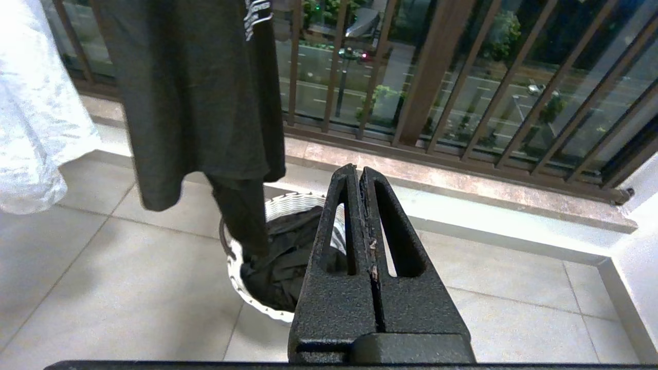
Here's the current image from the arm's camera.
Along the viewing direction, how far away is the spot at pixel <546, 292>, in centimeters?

Approximately 126.0cm.

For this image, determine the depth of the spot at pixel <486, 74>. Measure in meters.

Approximately 1.003m.

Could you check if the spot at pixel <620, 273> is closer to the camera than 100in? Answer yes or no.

Yes.

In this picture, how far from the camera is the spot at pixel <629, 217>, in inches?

Approximately 46.4in.

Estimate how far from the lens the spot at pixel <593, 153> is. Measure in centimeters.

Approximately 110.0cm.

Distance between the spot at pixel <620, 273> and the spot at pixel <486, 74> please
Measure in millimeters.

Approximately 968mm.

